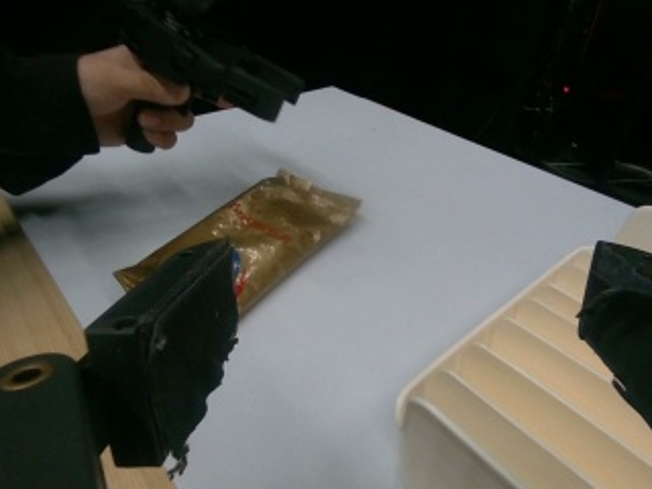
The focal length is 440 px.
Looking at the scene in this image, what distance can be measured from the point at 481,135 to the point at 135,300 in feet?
5.615

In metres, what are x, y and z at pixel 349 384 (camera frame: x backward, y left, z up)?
(-0.275, -0.015, -0.087)

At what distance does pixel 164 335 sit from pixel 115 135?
0.356m

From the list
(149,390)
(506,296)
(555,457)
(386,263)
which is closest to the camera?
(149,390)

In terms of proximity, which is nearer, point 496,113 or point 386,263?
point 386,263

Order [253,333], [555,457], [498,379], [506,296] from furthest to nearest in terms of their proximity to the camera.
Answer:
[506,296] → [253,333] → [498,379] → [555,457]

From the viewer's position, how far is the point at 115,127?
14.69 inches

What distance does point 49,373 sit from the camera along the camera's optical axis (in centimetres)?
6.3

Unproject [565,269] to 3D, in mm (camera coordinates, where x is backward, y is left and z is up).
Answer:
(-287, -162, -17)

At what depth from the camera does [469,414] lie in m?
0.204

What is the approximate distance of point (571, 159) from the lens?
1.951m

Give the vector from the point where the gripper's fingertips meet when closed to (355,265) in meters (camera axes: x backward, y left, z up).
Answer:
(-0.259, -0.007, -0.011)

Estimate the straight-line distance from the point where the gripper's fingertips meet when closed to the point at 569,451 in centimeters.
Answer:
15.0

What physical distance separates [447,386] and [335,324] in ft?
0.384

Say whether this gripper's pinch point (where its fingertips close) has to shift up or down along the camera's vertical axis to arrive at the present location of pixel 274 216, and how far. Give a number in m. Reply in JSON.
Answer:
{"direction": "up", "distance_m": 0.030}

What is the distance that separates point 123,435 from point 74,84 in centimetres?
34.7

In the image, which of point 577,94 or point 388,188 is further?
point 577,94

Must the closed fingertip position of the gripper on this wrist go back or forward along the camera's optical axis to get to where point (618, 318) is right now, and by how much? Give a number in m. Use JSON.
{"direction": "back", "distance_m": 0.032}

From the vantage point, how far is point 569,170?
1.867 m

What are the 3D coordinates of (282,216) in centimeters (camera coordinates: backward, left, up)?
(-38.6, 3.7, 2.4)

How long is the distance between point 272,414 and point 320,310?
9.0 cm

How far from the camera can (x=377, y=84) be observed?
1647mm

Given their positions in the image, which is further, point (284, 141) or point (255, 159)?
point (284, 141)

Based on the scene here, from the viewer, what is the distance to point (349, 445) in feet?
0.795

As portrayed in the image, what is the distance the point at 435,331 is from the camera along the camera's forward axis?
310 mm

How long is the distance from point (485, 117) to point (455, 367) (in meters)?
1.543

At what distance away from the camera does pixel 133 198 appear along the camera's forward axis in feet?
1.494
